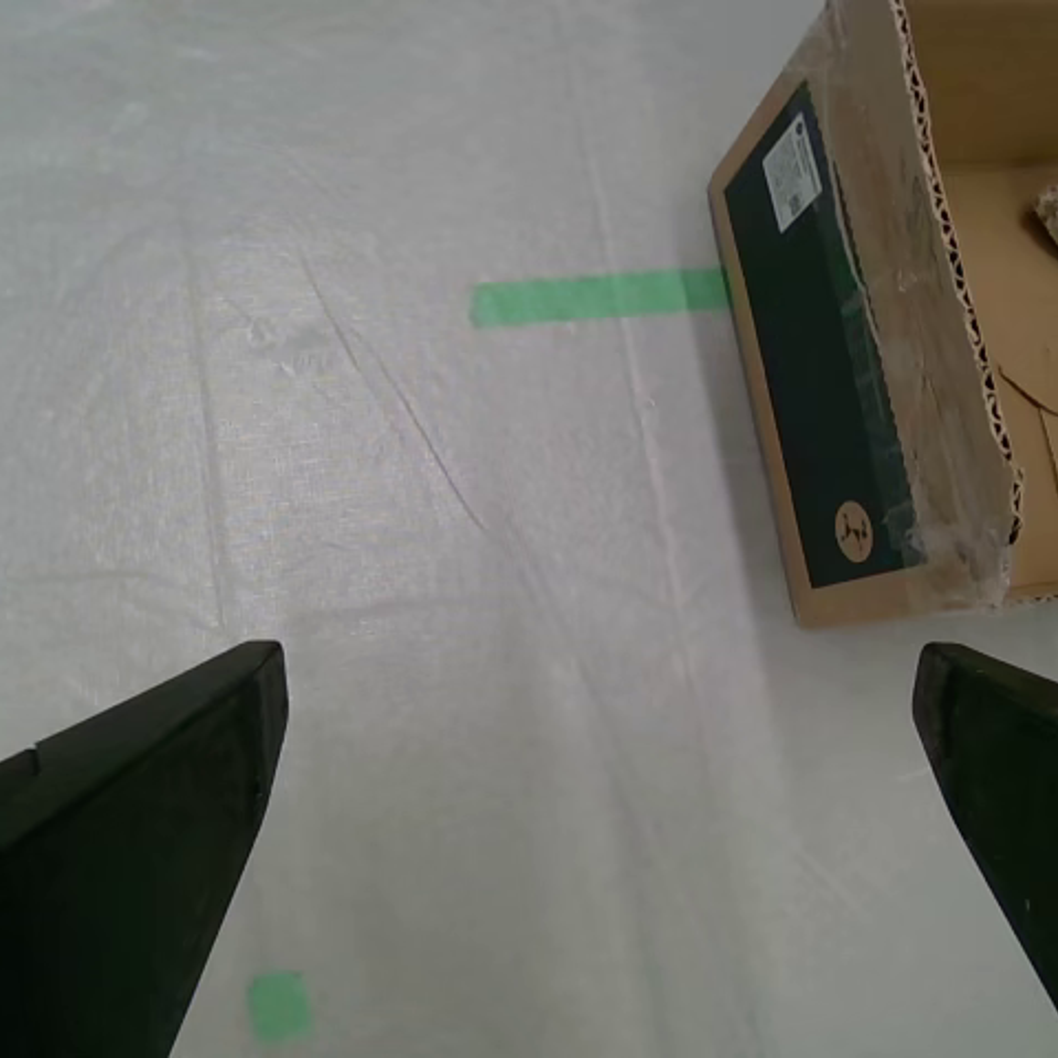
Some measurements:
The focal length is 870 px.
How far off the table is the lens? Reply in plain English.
The camera is at 32.2 cm.
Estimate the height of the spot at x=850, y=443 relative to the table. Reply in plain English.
It's 6.8 cm up.
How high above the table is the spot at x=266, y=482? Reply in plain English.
Its height is 0.0 cm.
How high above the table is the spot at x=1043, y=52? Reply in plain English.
Its height is 8.2 cm.
